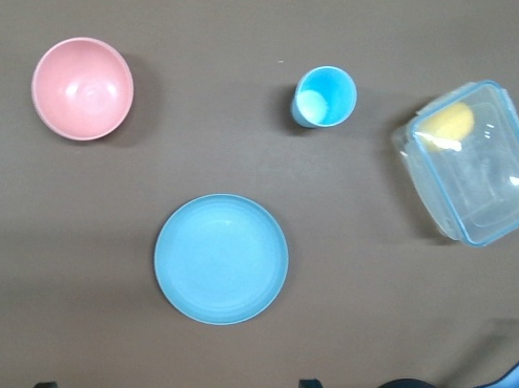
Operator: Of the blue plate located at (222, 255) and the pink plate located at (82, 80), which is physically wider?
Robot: the blue plate
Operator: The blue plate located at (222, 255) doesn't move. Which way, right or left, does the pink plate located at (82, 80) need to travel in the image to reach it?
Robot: right
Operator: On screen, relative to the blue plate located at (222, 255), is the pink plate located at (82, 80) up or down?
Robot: up
